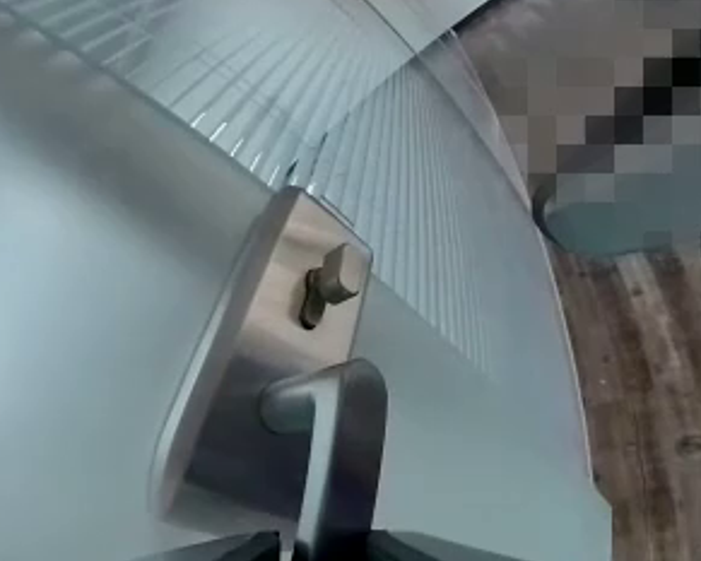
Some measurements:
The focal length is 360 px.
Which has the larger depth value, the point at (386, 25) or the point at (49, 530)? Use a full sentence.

Out of the point at (386, 25) and the point at (49, 530), the one further from the camera is the point at (386, 25).

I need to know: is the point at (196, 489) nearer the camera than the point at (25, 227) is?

Yes.

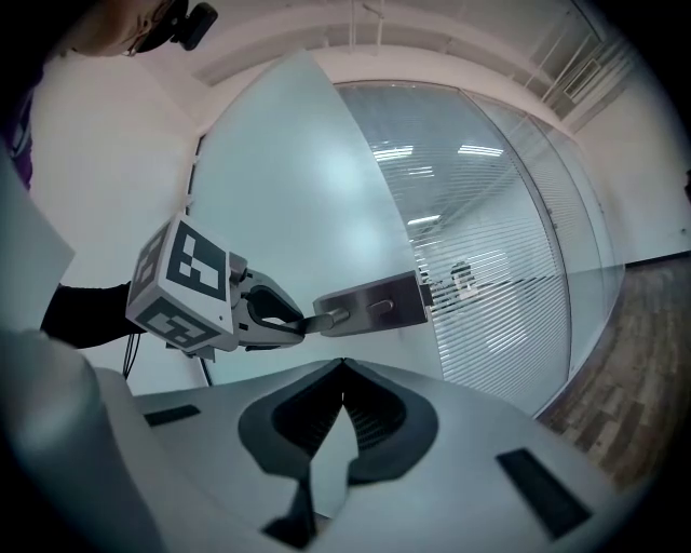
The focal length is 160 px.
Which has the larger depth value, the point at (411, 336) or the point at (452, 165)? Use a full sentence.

Out of the point at (411, 336) and the point at (452, 165), the one further from the camera is the point at (452, 165).

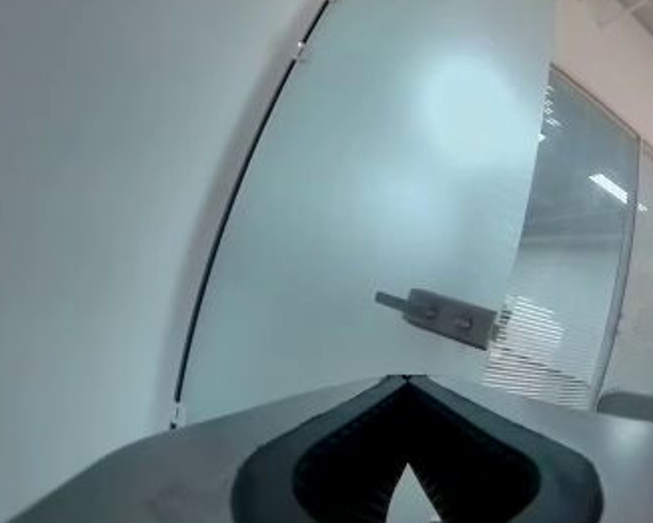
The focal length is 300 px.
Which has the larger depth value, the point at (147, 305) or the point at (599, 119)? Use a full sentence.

Out of the point at (147, 305) and the point at (599, 119), the one further from the camera is the point at (599, 119).

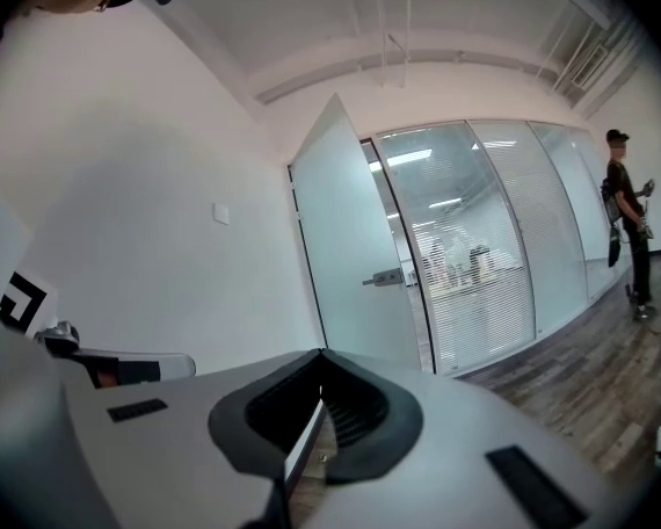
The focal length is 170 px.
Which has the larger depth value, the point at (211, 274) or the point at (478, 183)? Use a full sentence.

Out of the point at (211, 274) and the point at (478, 183), the one further from the camera is the point at (478, 183).

